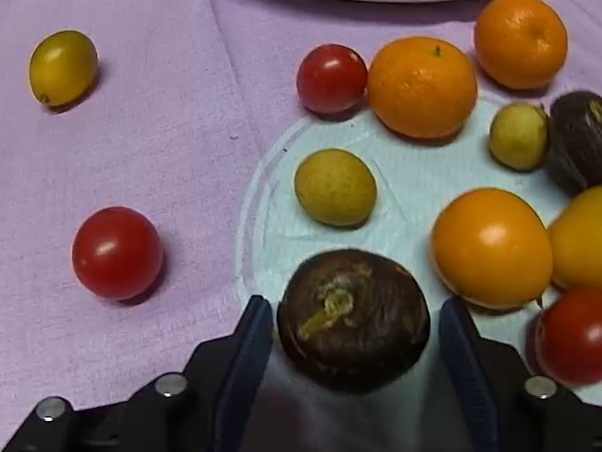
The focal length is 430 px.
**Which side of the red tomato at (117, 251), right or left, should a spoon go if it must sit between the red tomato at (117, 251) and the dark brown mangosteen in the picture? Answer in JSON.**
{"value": "right"}

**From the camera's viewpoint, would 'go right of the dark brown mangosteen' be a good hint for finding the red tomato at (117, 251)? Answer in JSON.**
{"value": "no"}

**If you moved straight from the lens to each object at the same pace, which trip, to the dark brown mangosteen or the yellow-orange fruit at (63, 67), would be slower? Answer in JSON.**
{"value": "the yellow-orange fruit"}

